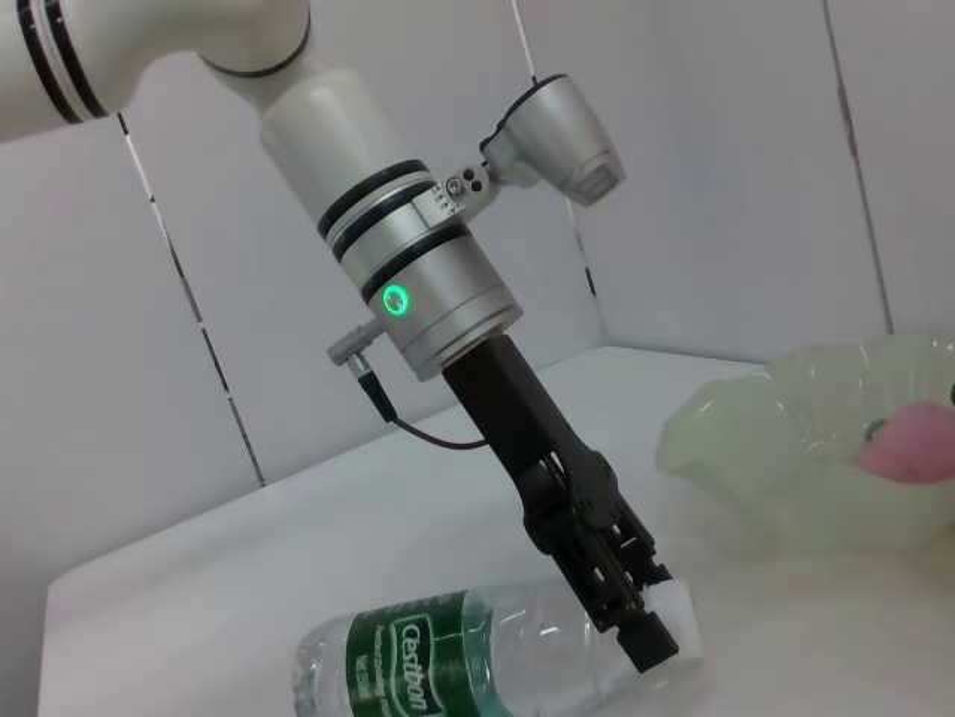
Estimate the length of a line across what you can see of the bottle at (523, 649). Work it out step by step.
Actual size ~ 17.8 cm
Endpoints: (297, 649), (700, 649)
Size in the image = 700 - 297 = 403 px
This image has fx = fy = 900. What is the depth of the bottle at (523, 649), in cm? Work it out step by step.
Distance from the camera = focal length * actual size / size in the image = 900 * 17.8 / 403 = 39.8 cm
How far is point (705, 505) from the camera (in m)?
0.561
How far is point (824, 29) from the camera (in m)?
0.596
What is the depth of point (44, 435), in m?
0.799
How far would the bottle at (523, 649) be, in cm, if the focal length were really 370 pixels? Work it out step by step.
Distance from the camera = focal length * actual size / size in the image = 370 * 17.8 / 403 = 16.3 cm
